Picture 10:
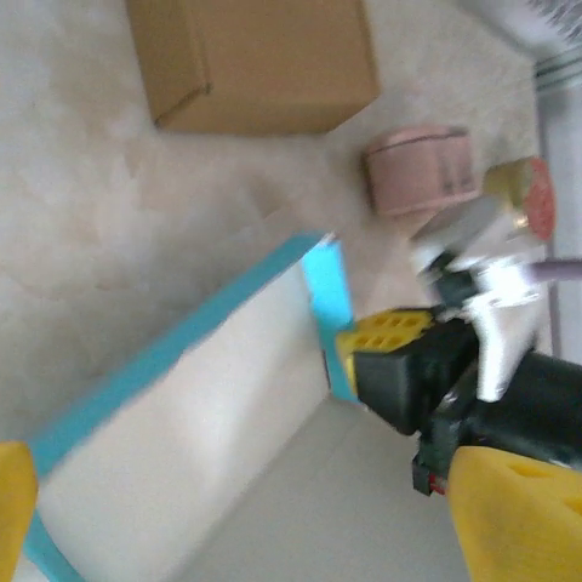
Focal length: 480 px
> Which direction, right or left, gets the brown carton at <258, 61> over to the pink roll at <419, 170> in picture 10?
right
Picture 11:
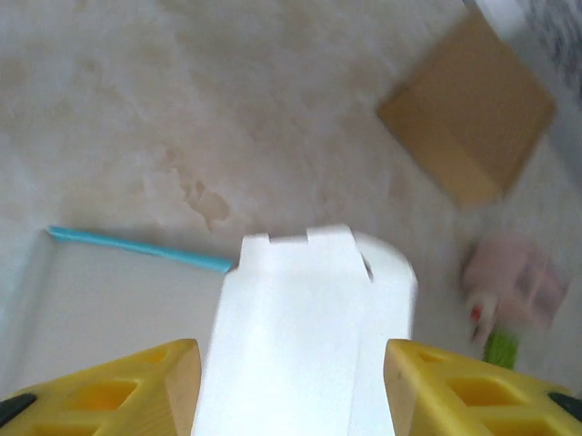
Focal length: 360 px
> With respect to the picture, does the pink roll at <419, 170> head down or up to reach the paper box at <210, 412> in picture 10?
down
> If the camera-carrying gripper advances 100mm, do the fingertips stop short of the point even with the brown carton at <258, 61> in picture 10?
yes
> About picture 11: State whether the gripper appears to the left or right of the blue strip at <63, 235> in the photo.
right
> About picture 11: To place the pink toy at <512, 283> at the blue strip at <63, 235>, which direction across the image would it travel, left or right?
left
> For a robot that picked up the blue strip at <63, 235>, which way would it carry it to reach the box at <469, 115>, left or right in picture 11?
right
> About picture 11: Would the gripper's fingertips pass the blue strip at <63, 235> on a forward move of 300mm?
yes
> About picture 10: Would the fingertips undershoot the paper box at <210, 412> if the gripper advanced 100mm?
yes
